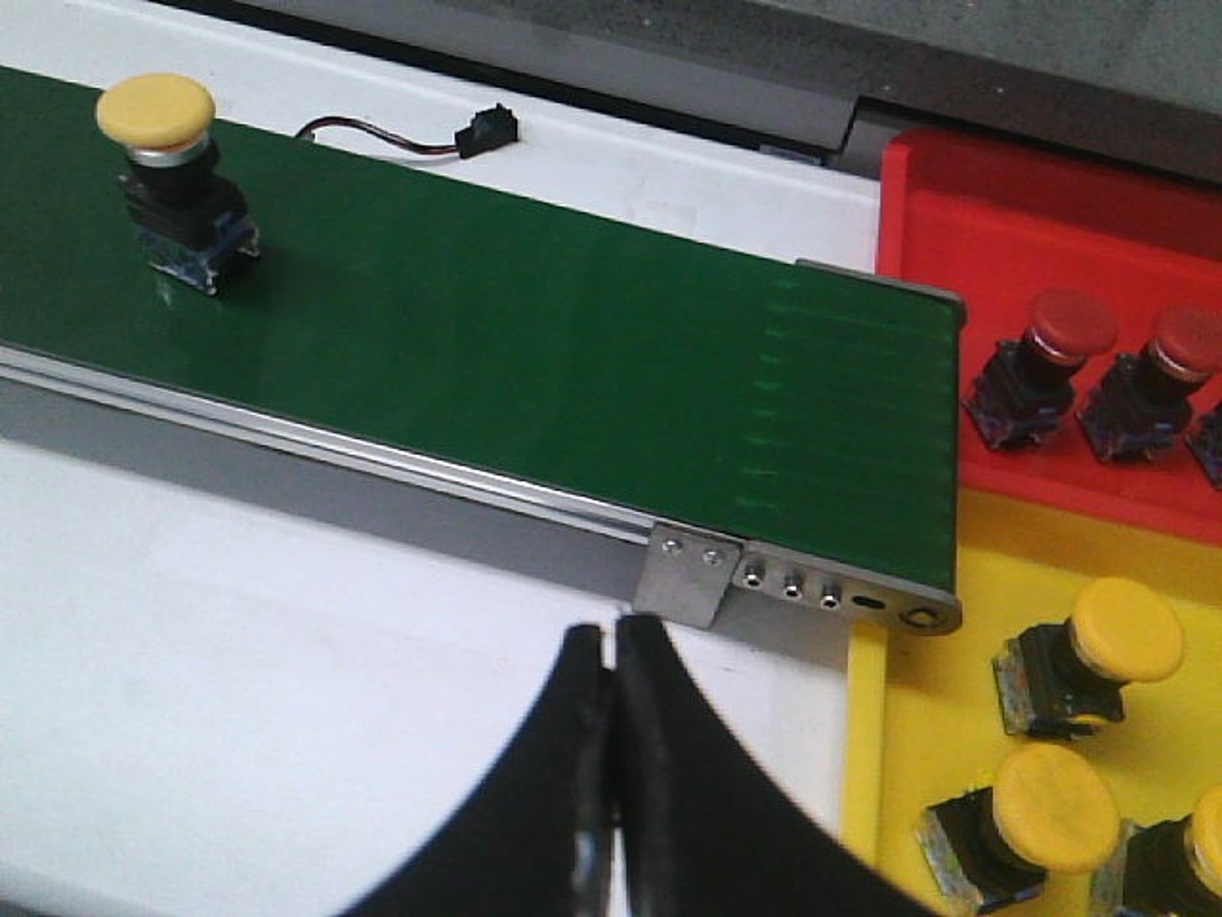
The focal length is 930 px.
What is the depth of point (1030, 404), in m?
0.435
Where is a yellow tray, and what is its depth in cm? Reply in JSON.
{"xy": [927, 740], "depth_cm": 37.4}
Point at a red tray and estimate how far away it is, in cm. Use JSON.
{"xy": [995, 220], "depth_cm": 56.0}
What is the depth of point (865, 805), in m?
0.335
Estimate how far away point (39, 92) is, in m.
0.439
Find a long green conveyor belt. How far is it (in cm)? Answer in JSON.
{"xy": [600, 373], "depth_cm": 38.0}
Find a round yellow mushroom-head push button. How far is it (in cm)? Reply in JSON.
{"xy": [1127, 631], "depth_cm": 32.6}
